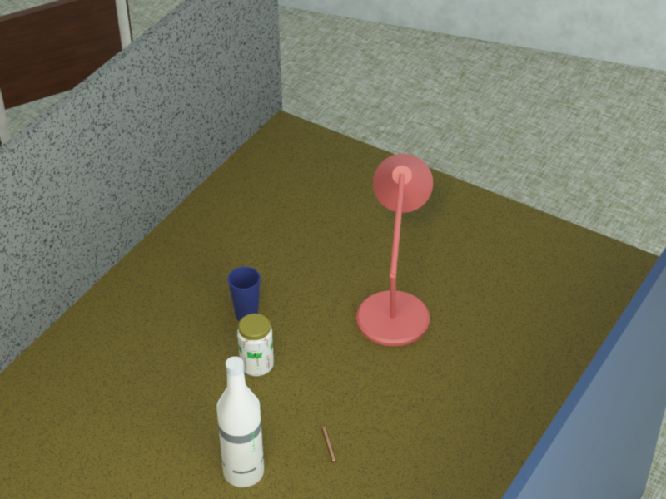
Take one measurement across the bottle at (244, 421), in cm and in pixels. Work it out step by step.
Physical size ≈ 7.5 cm
Edges: (218, 423), (260, 420)
Size in pixels = √((260 − 218)² + (423 − 420)²) = 42 px
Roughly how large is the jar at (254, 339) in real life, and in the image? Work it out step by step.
Physical size ≈ 12.7 cm
Edges: (253, 313), (257, 375)
Size in pixels = √((257 − 253)² + (375 − 313)²) = 62 px
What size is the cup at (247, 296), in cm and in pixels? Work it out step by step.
Physical size ≈ 9.5 cm
Edges: (241, 267), (251, 313)
Size in pixels = √((251 − 241)² + (313 − 267)²) = 47 px
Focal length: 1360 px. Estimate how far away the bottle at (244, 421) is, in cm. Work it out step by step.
Distance = focal length × physical size ÷ size in pixels = 1360 × 7.5 ÷ 42 = 242.9 cm
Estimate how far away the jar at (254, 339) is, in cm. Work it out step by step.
Distance = focal length × physical size ÷ size in pixels = 1360 × 12.7 ÷ 62 = 278.6 cm
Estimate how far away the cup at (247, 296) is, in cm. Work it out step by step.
Distance = focal length × physical size ÷ size in pixels = 1360 × 9.5 ÷ 47 = 274.9 cm
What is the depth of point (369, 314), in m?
2.809
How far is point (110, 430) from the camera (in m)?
2.616
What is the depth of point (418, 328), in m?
2.779
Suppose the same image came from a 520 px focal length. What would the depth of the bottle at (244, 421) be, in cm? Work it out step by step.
Distance = focal length × physical size ÷ size in pixels = 520 × 7.5 ÷ 42 = 92.9 cm
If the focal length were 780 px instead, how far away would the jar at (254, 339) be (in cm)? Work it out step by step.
Distance = focal length × physical size ÷ size in pixels = 780 × 12.7 ÷ 62 = 159.8 cm
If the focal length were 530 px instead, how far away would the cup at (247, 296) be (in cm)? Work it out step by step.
Distance = focal length × physical size ÷ size in pixels = 530 × 9.5 ÷ 47 = 107.1 cm
